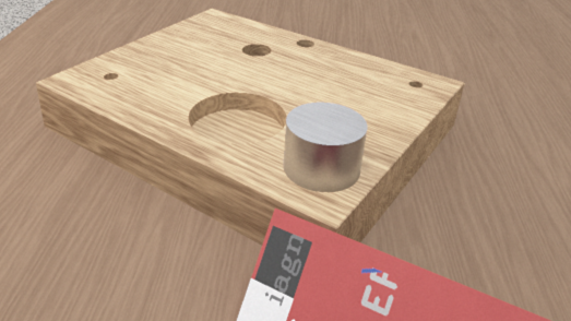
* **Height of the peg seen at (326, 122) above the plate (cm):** 2.6 centimeters
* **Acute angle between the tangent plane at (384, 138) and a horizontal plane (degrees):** 0°
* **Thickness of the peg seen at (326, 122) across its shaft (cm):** 3.7 centimeters
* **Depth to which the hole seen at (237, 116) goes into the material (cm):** 1.2 centimeters
